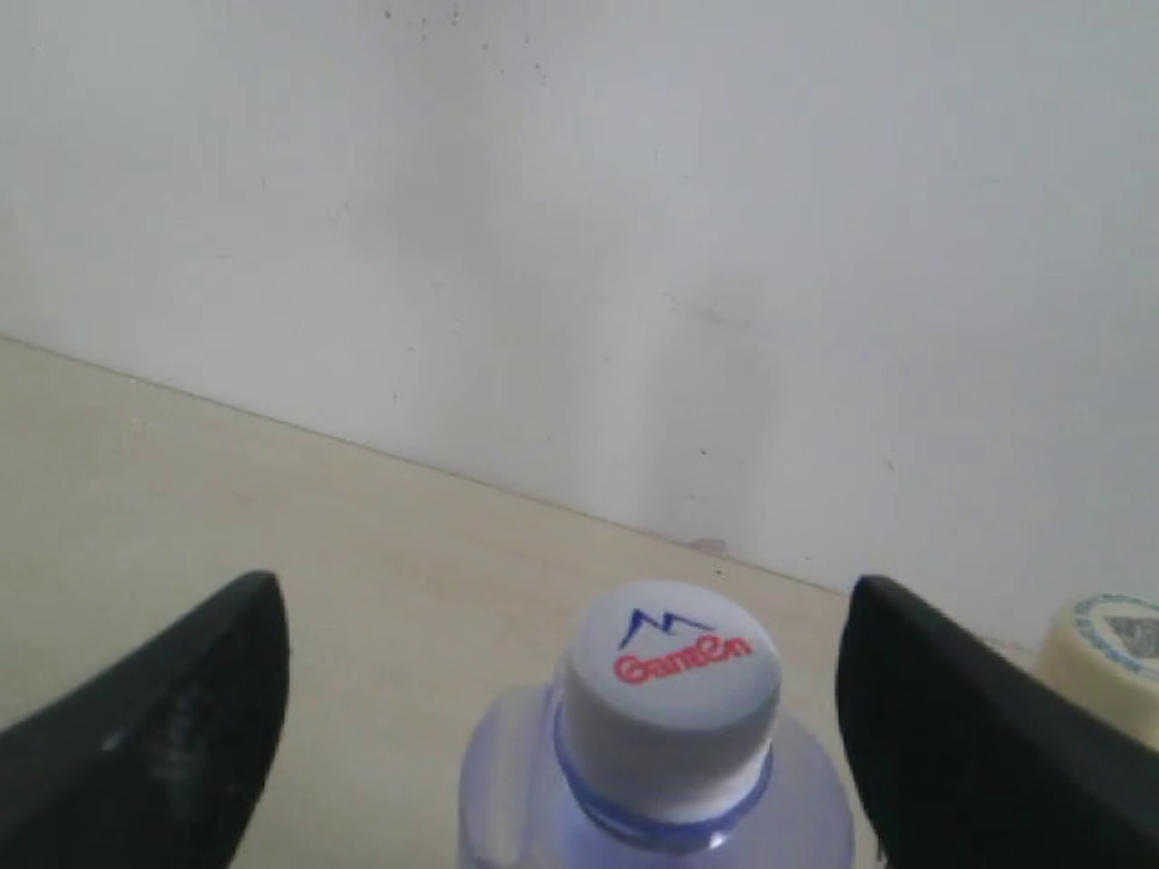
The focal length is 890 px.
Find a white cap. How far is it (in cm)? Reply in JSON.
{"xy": [670, 668], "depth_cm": 13.2}
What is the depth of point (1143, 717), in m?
0.151
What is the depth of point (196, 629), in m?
0.098
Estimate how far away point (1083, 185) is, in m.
0.384
